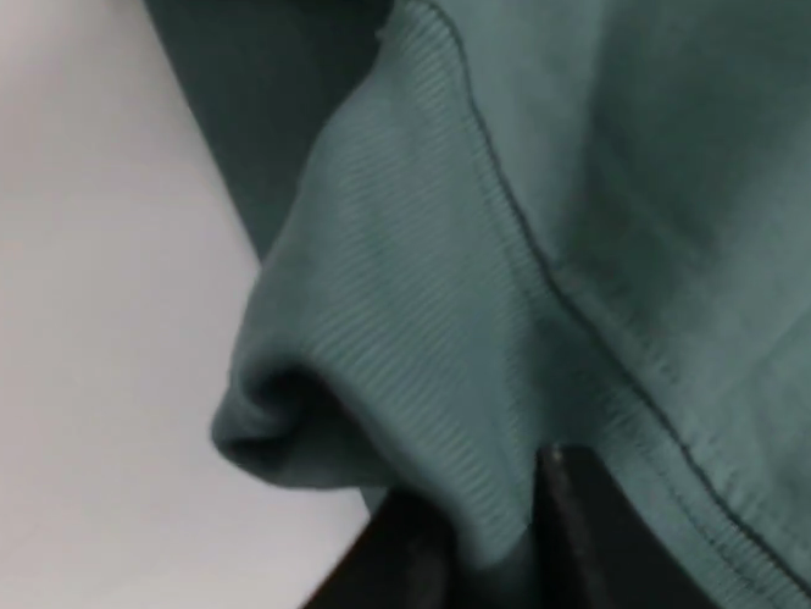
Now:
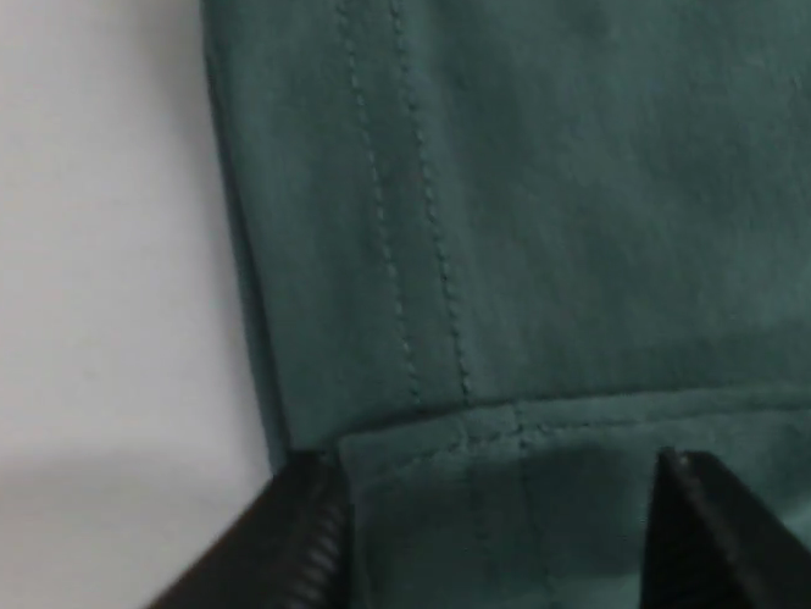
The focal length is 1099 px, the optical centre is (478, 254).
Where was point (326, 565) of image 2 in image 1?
on the gripper
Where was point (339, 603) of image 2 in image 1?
on the gripper
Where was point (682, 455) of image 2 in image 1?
on the gripper
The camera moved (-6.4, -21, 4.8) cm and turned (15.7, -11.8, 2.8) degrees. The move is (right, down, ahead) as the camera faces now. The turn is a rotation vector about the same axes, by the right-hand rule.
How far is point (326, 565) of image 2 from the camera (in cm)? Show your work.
Same point in image 1: it moves with the camera, so can't triangulate
Depth ~ 10.0 cm
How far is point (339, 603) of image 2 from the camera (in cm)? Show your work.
Same point in image 1: it moves with the camera, so can't triangulate
Depth ~ 10.8 cm
